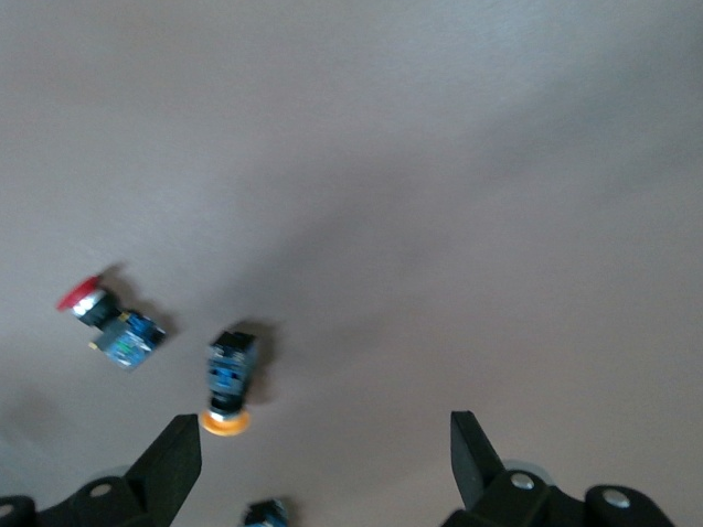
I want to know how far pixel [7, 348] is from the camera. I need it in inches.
Somewhere near 15.5 in.
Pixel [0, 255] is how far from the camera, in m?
About 0.362 m from the camera.
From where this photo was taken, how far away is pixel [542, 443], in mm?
374 mm from the camera.
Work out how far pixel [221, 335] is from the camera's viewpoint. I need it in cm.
Roughly 35.3 cm from the viewpoint.
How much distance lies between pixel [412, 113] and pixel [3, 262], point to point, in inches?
Just about 14.3 in.
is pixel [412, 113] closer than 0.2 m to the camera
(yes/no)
no
